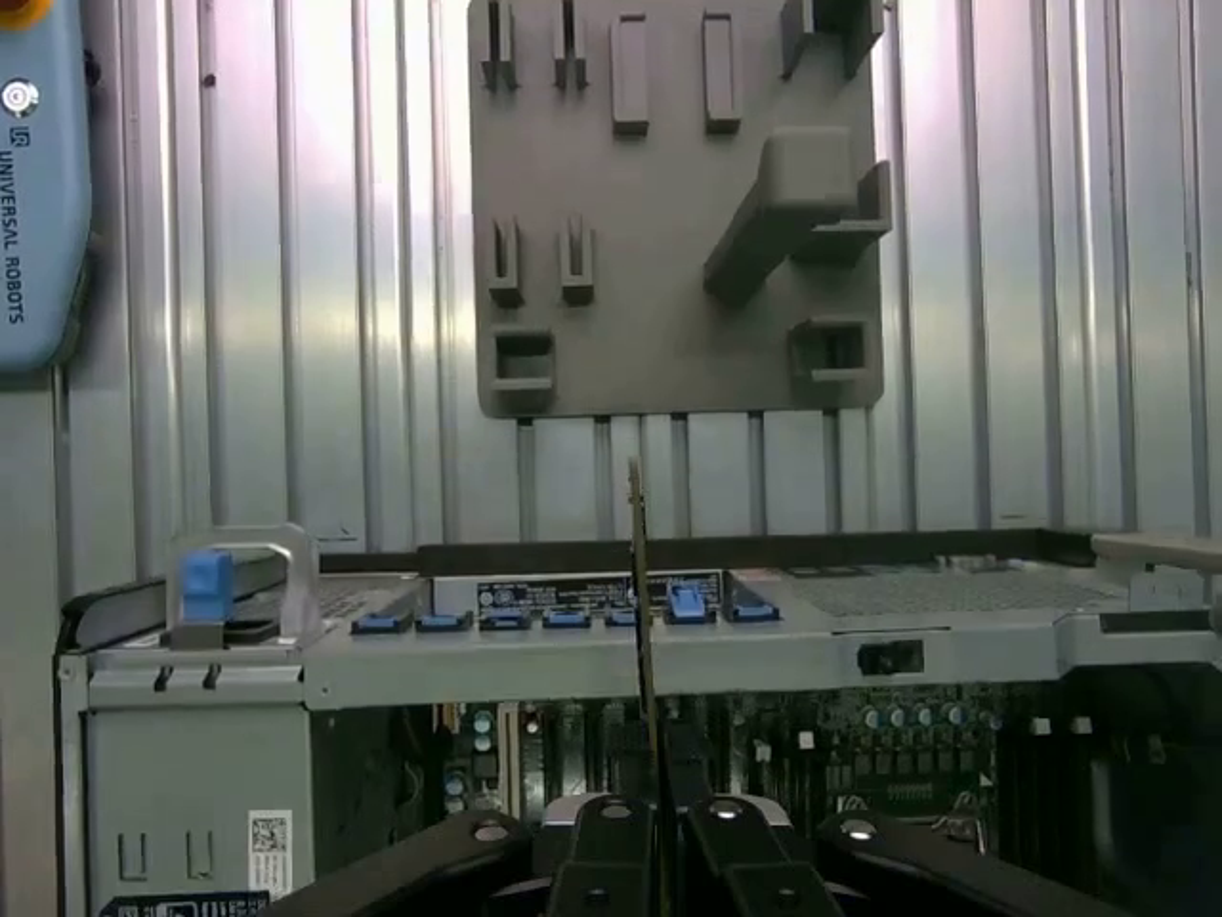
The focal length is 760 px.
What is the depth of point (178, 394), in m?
0.39
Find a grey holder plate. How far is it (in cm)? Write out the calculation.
Pixel: (617, 172)
Edge pixels: (474, 209), (888, 199)
Size in the image = √((888 - 474)² + (209 - 199)²) = 414 px
Real size ≈ 20.2 cm
Depth = focal length · real size / size in the image = 760 · 20.2 / 414 = 37.1 cm
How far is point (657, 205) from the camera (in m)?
0.38
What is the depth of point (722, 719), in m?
0.37
